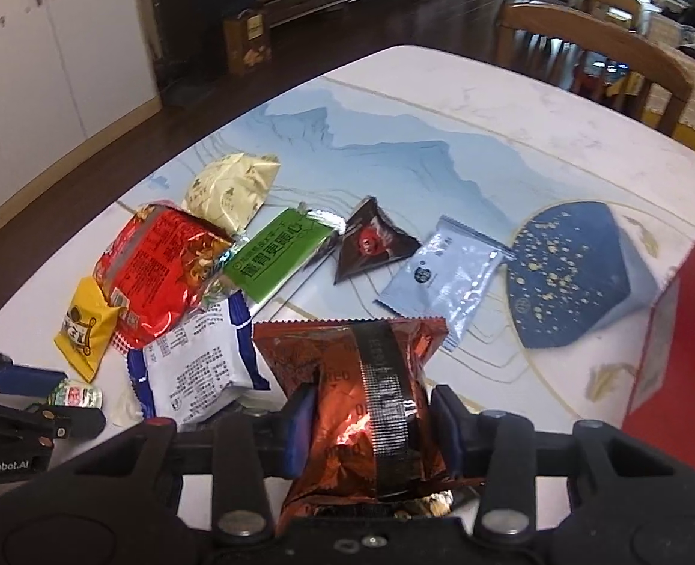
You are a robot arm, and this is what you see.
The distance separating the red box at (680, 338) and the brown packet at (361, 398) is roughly 19.5 centimeters.
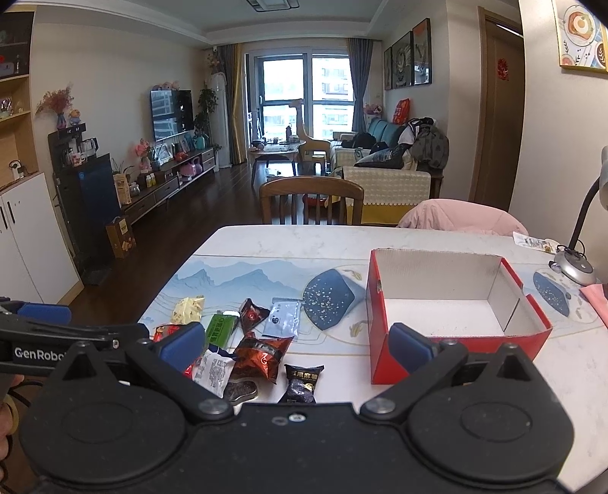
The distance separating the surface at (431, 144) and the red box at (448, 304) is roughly 192.0 centimeters.
